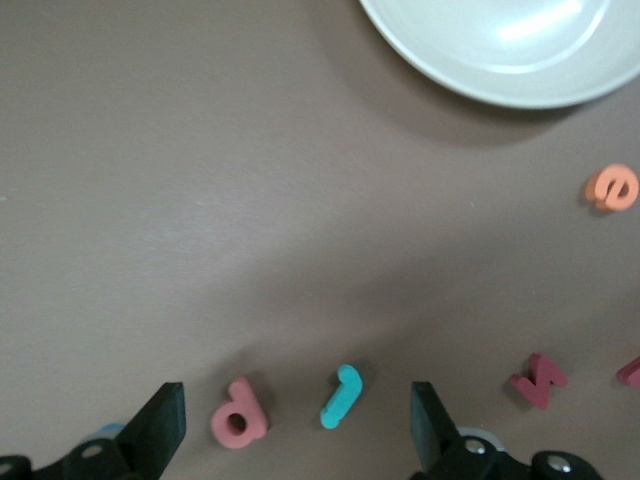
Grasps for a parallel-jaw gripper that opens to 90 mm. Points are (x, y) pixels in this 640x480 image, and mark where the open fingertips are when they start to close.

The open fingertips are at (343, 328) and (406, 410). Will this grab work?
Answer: No

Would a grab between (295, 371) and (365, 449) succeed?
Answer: Yes

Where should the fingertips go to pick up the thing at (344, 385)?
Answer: [[311, 383], [371, 408]]

